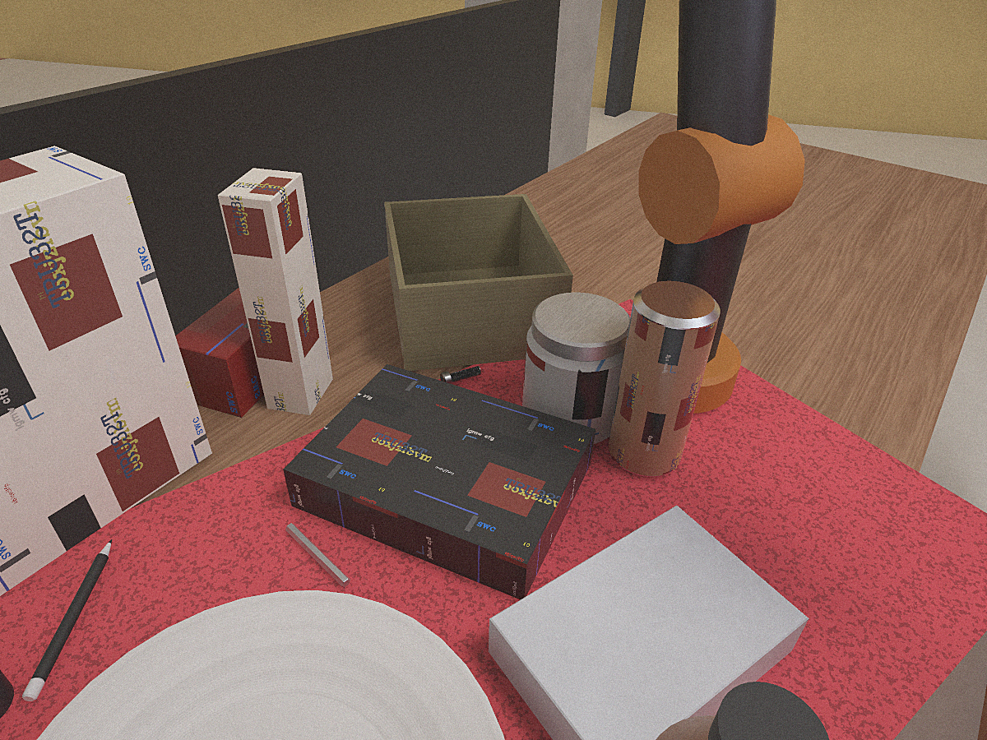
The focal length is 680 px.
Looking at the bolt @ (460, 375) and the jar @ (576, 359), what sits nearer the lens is the jar.
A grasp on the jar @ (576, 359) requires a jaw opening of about 6.7 centimeters.
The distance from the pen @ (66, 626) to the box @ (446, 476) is 22.6 centimeters.
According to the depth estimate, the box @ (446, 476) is 43.3 centimeters from the camera.
